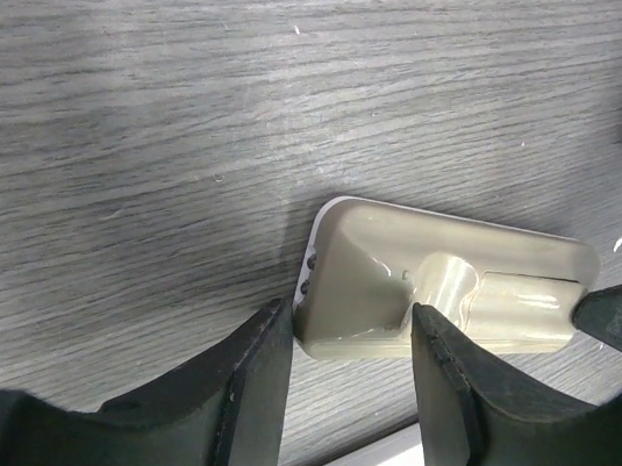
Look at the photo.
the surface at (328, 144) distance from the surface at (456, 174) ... 5 centimetres
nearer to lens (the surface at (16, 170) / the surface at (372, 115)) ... The surface at (16, 170)
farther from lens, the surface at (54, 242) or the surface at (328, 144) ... The surface at (328, 144)
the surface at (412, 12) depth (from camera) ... 14 centimetres
